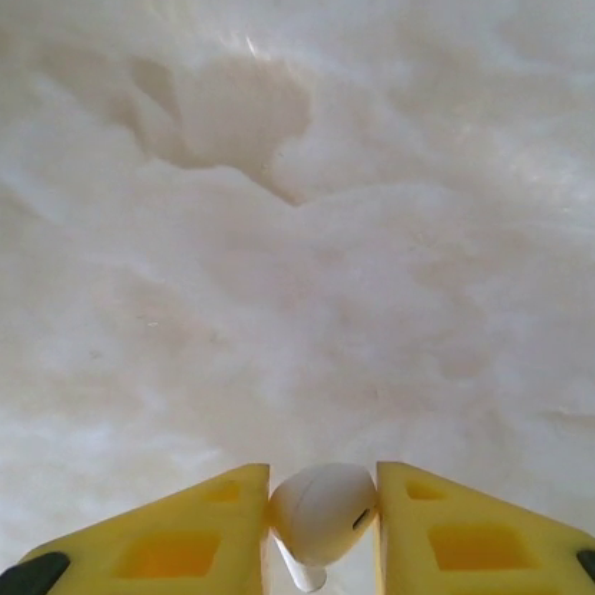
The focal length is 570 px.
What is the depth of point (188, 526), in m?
0.070
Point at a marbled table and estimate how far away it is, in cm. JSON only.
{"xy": [433, 217], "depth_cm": 12.4}
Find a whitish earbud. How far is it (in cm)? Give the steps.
Pixel: (321, 515)
Endpoints: (284, 555), (356, 466)
Span in the image = sqrt((356 - 284)^2 + (555 - 466)^2) = 114 px
True span ≈ 1.7 cm
Depth = focal length * true span / span in the image = 570 * 1.7 / 114 = 8.5 cm
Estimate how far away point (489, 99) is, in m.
0.113
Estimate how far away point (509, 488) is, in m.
0.147
